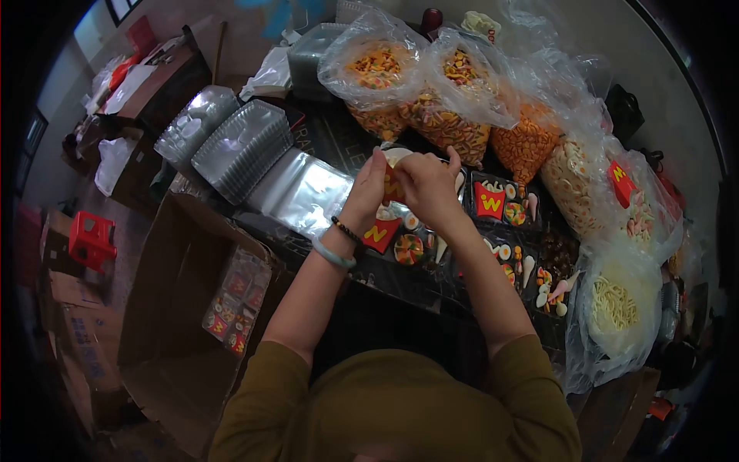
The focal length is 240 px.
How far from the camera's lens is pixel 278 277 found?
42.3 centimetres

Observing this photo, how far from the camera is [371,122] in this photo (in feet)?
1.59

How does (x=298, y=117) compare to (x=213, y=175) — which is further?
(x=298, y=117)

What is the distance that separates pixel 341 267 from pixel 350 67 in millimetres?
431

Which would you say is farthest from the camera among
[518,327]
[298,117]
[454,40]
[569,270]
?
[298,117]

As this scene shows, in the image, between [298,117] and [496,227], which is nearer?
[496,227]

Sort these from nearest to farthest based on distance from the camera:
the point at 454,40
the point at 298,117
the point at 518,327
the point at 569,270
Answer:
1. the point at 518,327
2. the point at 454,40
3. the point at 569,270
4. the point at 298,117

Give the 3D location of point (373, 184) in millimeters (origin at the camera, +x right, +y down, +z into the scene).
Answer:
(-1, -67, 312)

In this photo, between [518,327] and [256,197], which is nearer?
[518,327]

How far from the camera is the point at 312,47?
0.44 m

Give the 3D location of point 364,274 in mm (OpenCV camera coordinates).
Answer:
(-19, 75, 438)

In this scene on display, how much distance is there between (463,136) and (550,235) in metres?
0.31

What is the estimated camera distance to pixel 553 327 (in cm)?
39.6

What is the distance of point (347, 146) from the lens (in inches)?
19.94

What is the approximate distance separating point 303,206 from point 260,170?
0.415 ft

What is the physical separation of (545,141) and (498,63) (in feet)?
0.68

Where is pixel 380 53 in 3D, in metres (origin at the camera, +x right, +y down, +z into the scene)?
(0.014, -0.423, 0.434)

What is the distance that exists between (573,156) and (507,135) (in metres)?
0.17

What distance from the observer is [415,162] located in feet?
0.97

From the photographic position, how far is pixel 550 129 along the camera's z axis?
38.1cm

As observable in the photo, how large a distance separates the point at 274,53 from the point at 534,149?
735mm

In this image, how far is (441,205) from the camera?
0.28 metres

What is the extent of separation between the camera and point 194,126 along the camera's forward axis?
0.35 m
